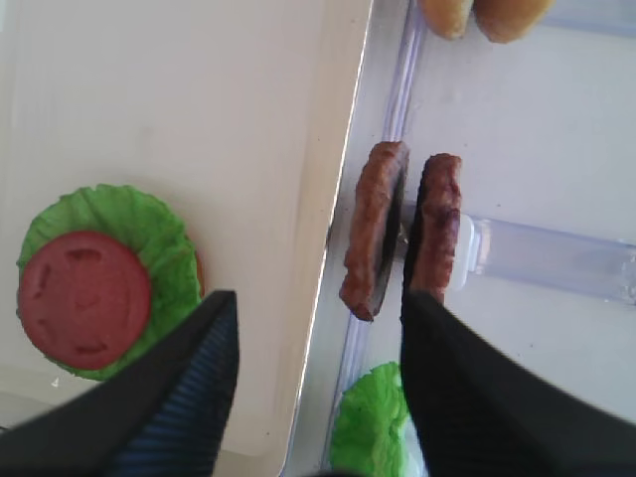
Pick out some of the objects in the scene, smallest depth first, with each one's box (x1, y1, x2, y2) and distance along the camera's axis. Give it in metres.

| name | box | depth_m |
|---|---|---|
| brown meat patty | [404, 154, 461, 303] | 0.200 |
| brown meat patty | [340, 142, 409, 321] | 0.206 |
| white plastic tray | [325, 0, 636, 421] | 0.280 |
| green lettuce leaf | [330, 363, 408, 477] | 0.291 |
| red tomato slice | [18, 232, 151, 370] | 0.293 |
| green lettuce leaf | [17, 185, 201, 381] | 0.294 |
| white cutting board | [0, 0, 370, 475] | 0.302 |

